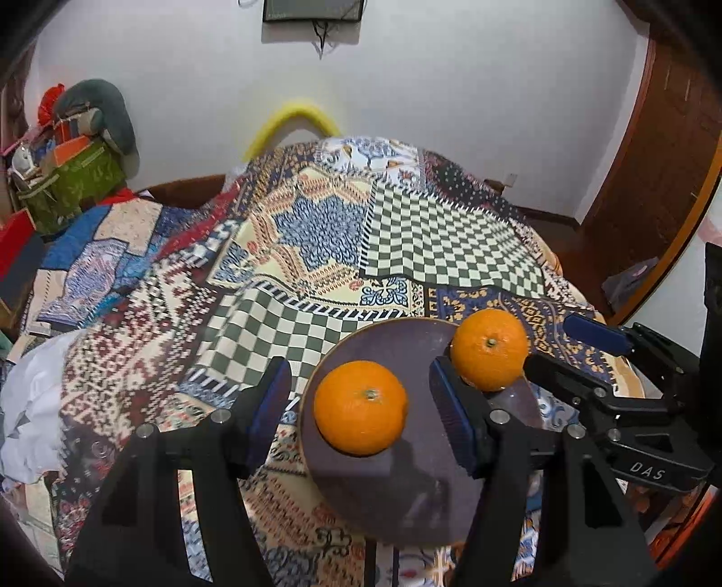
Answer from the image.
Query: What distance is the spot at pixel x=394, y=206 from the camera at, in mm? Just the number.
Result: 400
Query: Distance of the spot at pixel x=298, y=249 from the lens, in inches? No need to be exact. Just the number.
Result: 12
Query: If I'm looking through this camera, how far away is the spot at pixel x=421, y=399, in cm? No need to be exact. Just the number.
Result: 21
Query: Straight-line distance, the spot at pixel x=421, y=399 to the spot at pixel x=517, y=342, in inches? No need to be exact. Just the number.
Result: 4
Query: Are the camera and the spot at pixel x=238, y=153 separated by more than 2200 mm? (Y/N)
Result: N.
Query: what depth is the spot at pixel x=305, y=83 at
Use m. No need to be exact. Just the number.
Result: 0.94
